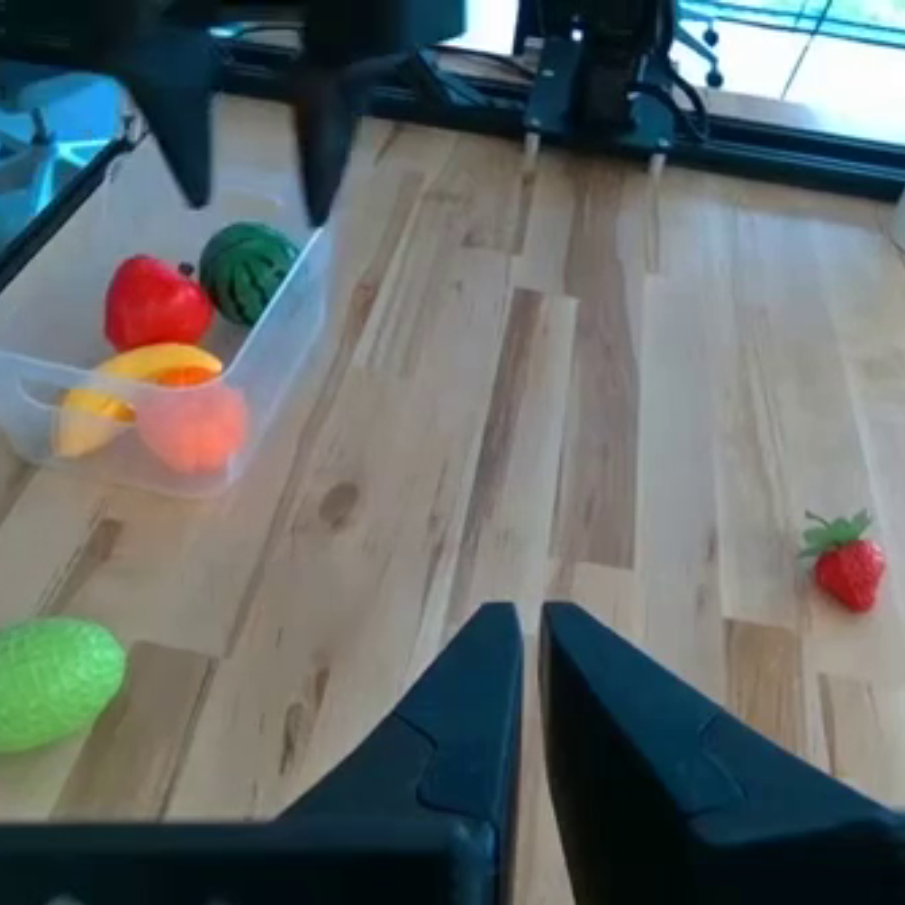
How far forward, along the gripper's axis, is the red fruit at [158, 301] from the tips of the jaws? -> 384 millimeters
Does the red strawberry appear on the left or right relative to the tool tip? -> Right
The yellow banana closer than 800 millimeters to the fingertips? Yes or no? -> Yes
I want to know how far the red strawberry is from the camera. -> 429 millimeters
